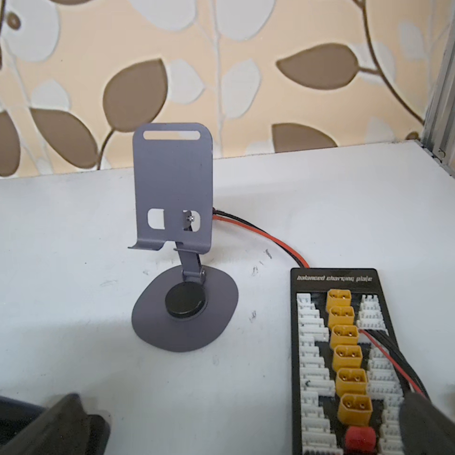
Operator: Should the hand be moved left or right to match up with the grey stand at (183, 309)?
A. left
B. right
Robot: A
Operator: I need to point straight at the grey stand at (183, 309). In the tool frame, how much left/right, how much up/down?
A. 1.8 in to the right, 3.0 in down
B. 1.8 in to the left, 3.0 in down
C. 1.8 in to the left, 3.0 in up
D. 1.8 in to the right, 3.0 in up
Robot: B
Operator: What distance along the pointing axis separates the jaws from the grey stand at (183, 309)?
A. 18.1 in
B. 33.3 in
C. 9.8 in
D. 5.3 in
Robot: D
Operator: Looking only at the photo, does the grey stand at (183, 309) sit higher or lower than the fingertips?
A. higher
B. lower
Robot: A
